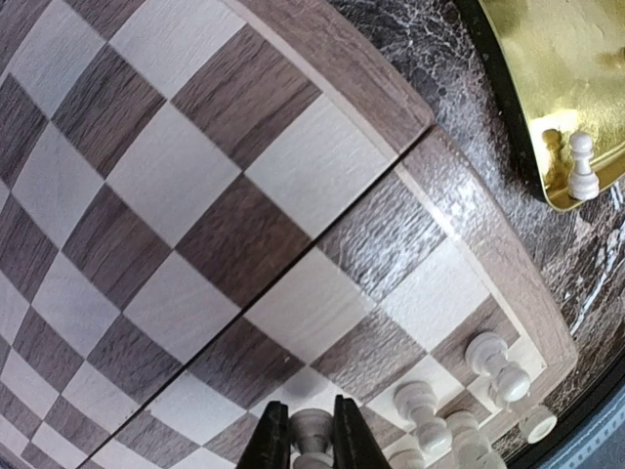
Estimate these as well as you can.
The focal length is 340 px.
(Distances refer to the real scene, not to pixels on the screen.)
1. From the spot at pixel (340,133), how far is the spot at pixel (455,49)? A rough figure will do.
7 centimeters.
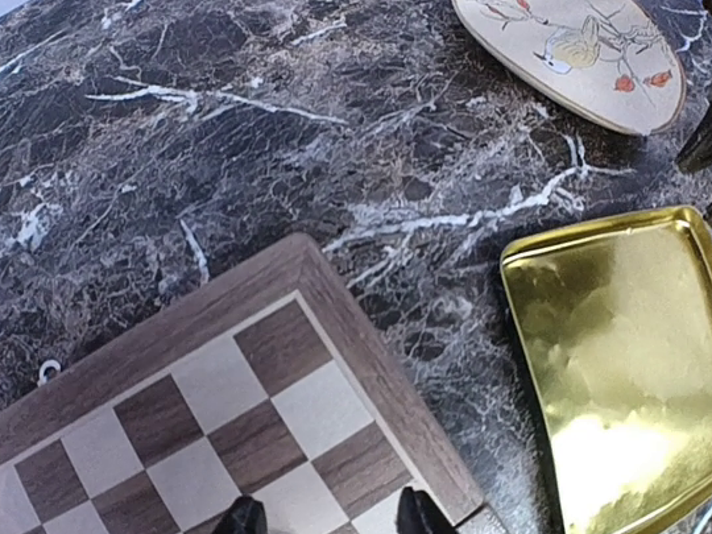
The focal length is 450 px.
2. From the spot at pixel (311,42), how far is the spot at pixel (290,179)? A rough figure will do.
11 centimeters.
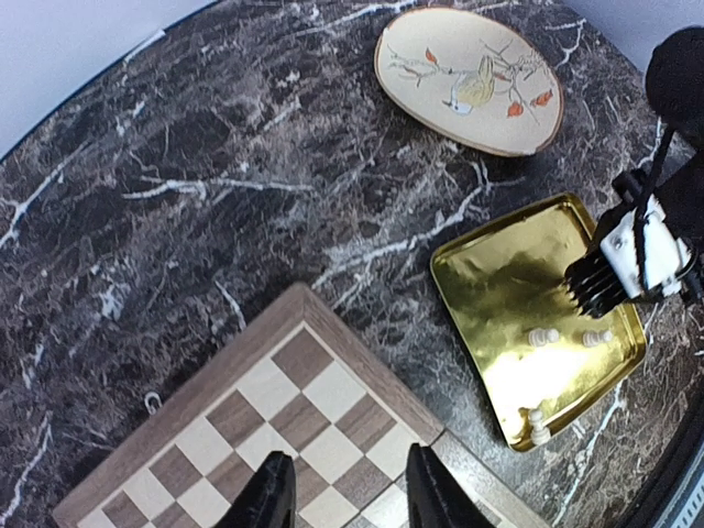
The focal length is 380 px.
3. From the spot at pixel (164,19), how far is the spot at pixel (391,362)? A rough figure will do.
45 centimeters.
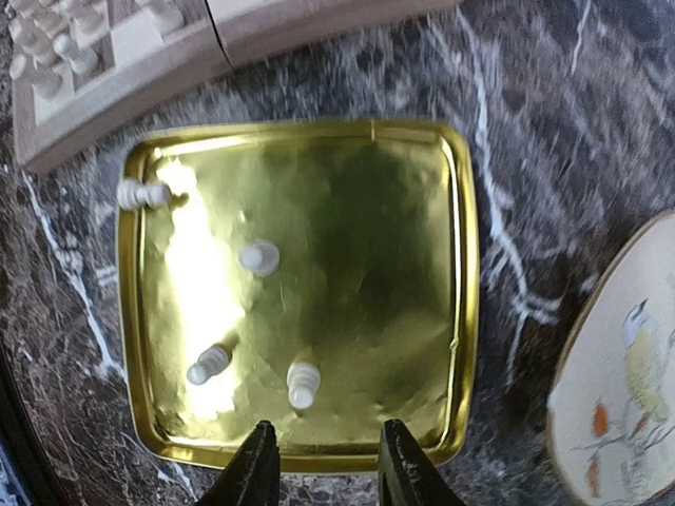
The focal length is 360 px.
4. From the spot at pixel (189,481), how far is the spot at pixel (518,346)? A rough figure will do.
20 centimeters.
